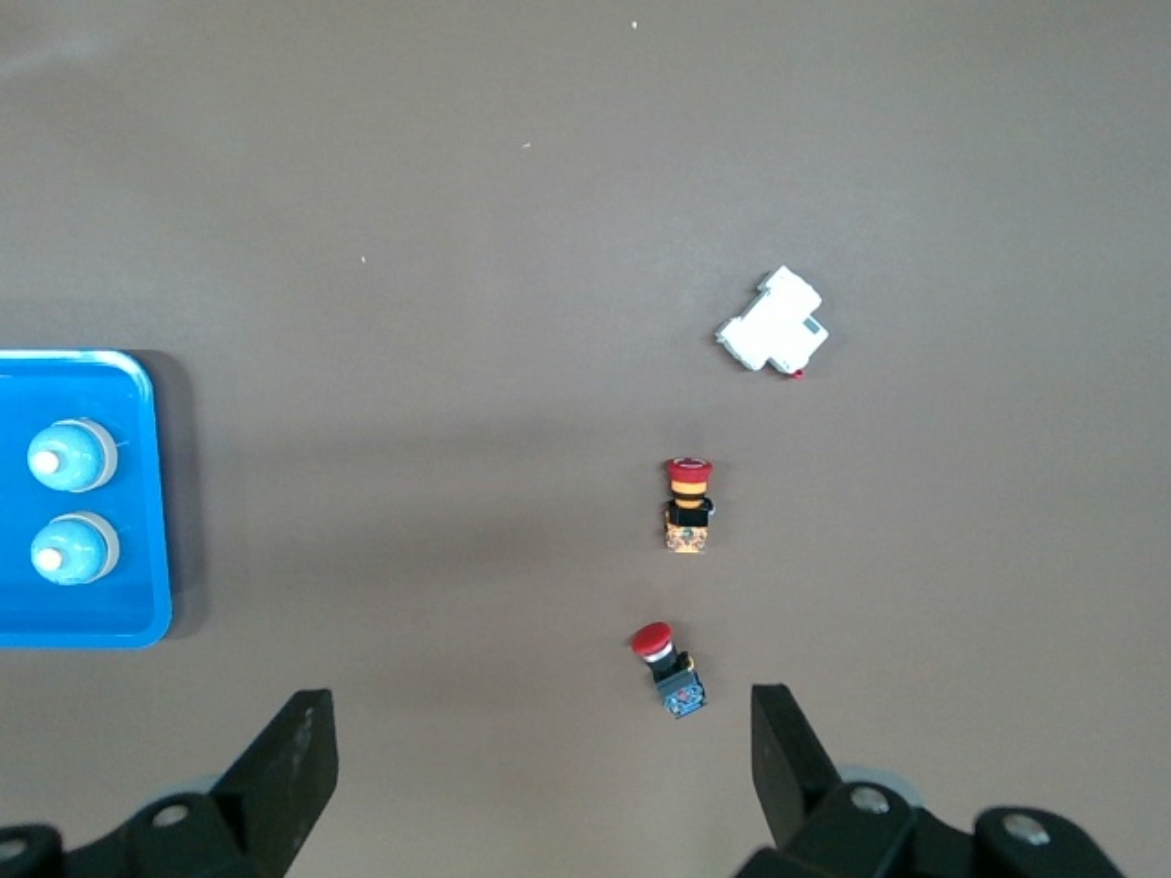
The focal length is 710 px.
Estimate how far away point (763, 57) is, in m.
0.570
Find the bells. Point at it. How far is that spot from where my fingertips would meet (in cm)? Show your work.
Where the fingertips would meet: pixel (542, 699), depth ≈ 16.4 cm
Bells: pixel (70, 458), depth ≈ 58.3 cm
Ahead = object depth - fingertip depth = 58.3 - 16.4 = 41.9 cm
Right of the fingertips ≈ -42.1 cm
Down from the fingertips ≈ -4.6 cm
Straight-line distance = √(ahead² + right² + down²) = √(41.9² + (-42.1)² + (-4.6)²) = 59.6 cm
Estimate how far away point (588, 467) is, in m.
0.622
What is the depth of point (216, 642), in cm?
65.4
